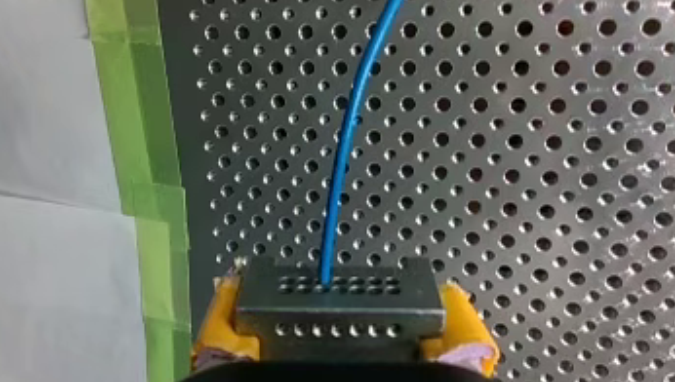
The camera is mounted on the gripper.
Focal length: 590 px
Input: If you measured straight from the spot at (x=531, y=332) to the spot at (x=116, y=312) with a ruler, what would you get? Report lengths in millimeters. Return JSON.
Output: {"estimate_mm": 307}
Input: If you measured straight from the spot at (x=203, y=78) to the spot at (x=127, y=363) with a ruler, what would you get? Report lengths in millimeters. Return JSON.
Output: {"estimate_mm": 245}
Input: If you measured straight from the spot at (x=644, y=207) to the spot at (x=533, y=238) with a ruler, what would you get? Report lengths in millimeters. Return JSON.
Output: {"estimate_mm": 60}
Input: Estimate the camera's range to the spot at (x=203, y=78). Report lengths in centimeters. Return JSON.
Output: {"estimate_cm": 37.0}
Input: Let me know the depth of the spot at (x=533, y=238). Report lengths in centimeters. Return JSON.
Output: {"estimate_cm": 34.4}
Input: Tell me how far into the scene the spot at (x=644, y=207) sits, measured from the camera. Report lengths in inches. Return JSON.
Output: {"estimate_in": 12.7}
